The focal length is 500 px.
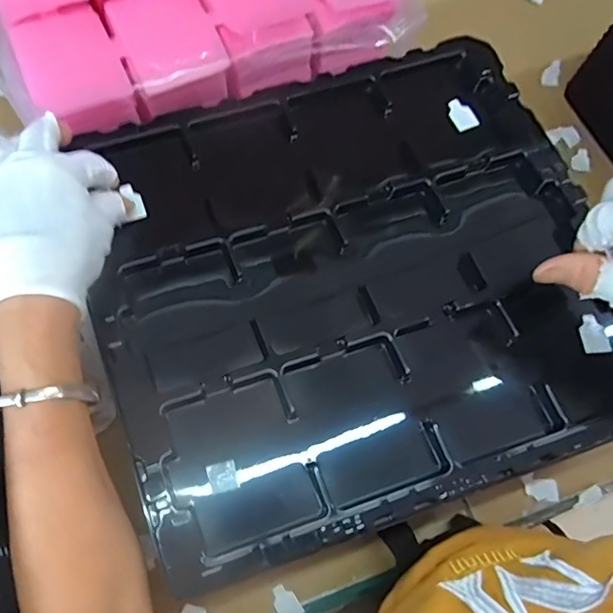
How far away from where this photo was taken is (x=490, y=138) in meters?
0.44

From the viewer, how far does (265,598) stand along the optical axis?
0.35 meters

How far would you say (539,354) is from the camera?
409 millimetres

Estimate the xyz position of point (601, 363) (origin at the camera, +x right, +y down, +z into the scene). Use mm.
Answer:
(204, 45, 383)

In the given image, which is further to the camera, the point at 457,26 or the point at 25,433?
the point at 457,26

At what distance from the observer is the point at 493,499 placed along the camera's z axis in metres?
0.42

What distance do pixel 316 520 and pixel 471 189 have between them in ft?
0.97

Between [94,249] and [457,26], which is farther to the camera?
[457,26]

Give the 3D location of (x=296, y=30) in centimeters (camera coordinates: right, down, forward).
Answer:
(-1.3, -21.6, 43.5)

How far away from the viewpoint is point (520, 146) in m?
0.42

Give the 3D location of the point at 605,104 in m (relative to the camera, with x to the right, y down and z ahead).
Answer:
(0.282, -0.188, 0.562)

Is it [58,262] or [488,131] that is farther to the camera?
[488,131]

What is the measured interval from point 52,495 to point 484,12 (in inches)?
31.53

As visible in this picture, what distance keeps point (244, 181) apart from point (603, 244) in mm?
306

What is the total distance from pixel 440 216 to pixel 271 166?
0.17 metres

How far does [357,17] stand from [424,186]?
15.6 centimetres

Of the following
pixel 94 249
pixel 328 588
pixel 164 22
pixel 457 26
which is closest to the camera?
pixel 94 249

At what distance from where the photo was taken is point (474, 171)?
1.389 ft

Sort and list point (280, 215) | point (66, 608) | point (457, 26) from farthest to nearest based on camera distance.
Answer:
point (457, 26) → point (280, 215) → point (66, 608)

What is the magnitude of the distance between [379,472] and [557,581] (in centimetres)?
18.1

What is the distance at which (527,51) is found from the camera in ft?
2.51

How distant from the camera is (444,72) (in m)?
0.46

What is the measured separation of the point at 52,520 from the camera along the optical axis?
0.23 meters
